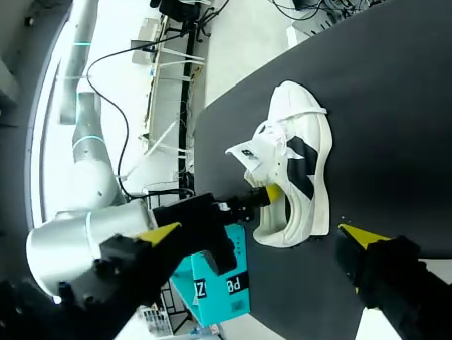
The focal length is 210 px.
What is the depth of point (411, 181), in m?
0.229
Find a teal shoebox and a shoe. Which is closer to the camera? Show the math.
Teal shoebox: pixel (215, 299), depth ≈ 45.3 cm
Shoe: pixel (286, 153), depth ≈ 32.8 cm
Depths: 32.8 < 45.3
Answer: shoe
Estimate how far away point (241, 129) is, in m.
0.579
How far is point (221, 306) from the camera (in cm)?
45.8
